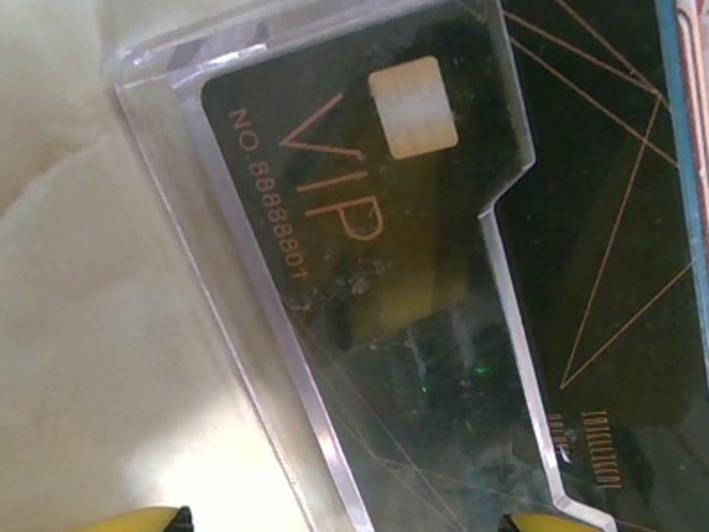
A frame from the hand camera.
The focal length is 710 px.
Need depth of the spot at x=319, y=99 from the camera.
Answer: Looks like 0.085 m.
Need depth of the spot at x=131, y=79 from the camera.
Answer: Looks like 0.094 m.
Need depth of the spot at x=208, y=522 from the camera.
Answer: Looks like 0.105 m.
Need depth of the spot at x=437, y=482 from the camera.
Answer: Looks like 0.107 m.
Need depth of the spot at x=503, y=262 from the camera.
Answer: Looks like 0.089 m.
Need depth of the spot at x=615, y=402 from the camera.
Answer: Looks like 0.095 m.
